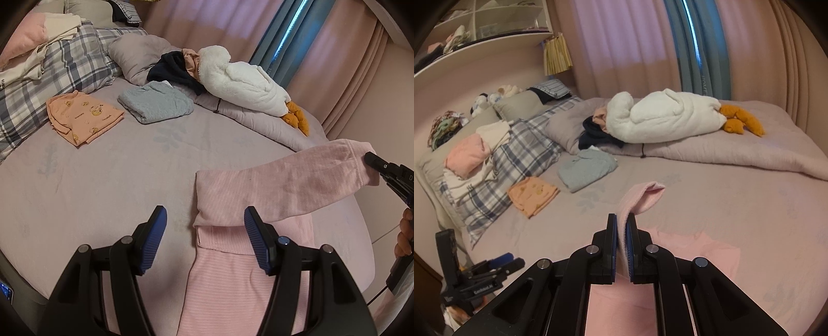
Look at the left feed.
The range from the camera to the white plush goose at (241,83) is 22 inches.
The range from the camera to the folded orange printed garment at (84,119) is 13 inches.
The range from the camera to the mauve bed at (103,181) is 11 inches.
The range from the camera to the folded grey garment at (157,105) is 19 inches.
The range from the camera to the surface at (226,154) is 19 inches.
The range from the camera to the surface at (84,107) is 13 inches.
